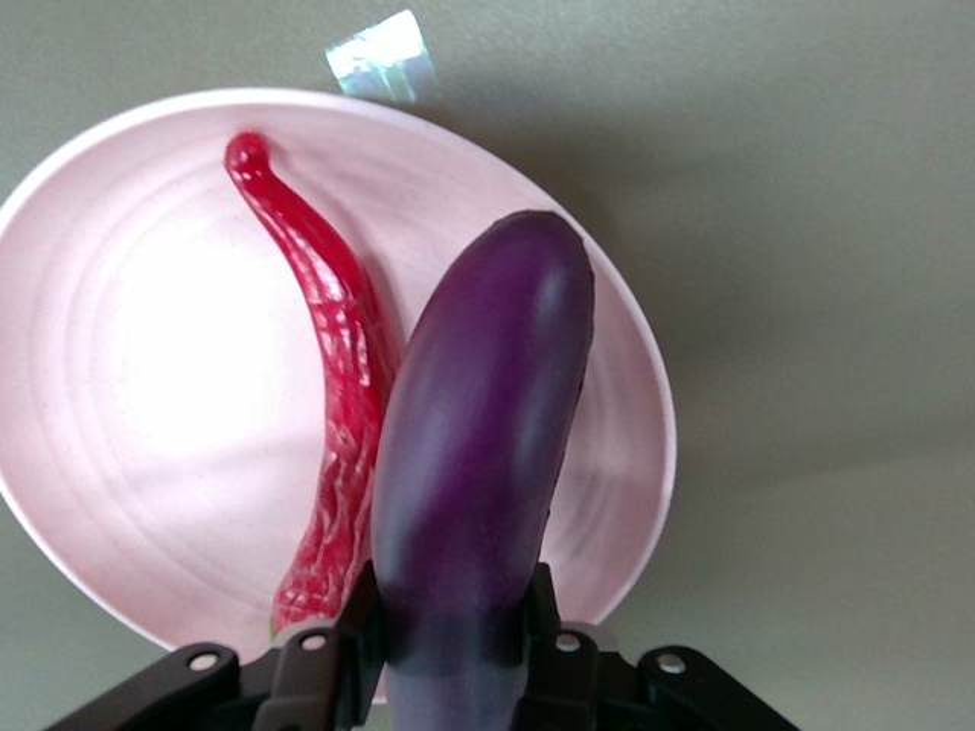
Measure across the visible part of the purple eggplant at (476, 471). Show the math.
Physical span ≈ 3.8 cm
Edges: (377, 452), (554, 486)
Span in pixels = √((554 - 377)² + (486 - 452)²) = 180 px
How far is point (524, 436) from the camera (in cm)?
11.3
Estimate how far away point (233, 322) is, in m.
0.17
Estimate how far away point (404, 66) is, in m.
0.15
